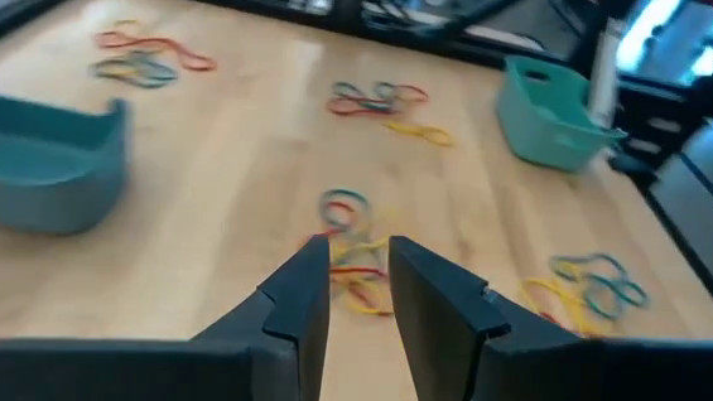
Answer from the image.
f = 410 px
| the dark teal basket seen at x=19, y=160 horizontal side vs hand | left |
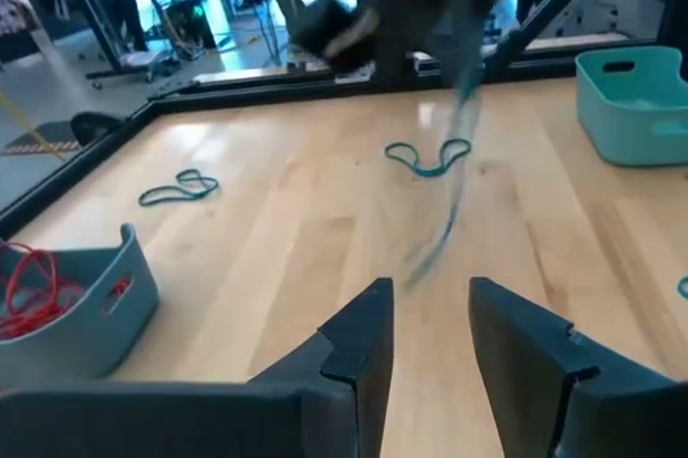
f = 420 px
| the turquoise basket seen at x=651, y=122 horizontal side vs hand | right |
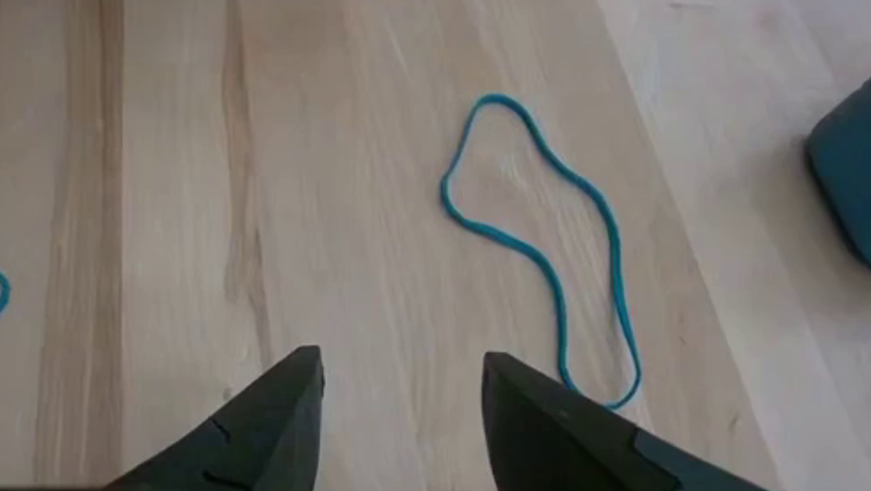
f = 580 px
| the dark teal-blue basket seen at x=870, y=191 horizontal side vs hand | right |
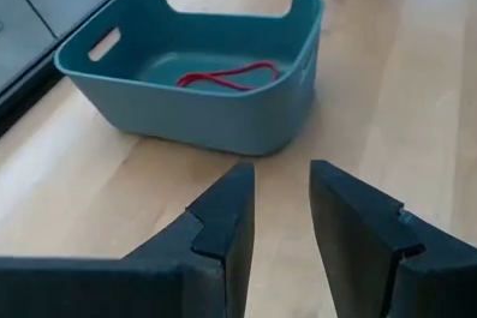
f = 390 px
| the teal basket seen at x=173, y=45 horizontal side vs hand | left |
